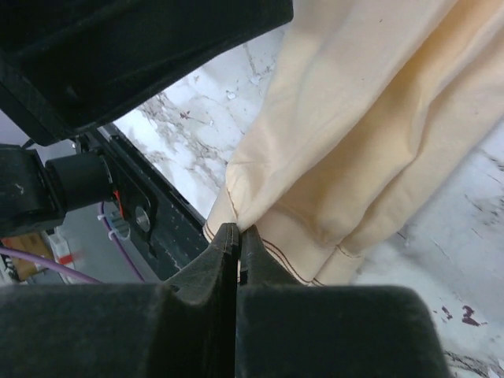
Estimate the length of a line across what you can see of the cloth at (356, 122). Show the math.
Physical size ≈ 9.2 cm
Opposite edges: (270, 86), (456, 164)
Size in the image = √((456 - 270)² + (164 - 86)²) = 202 px
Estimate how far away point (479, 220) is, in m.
0.126
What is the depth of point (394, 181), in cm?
13.7
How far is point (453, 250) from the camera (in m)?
0.136
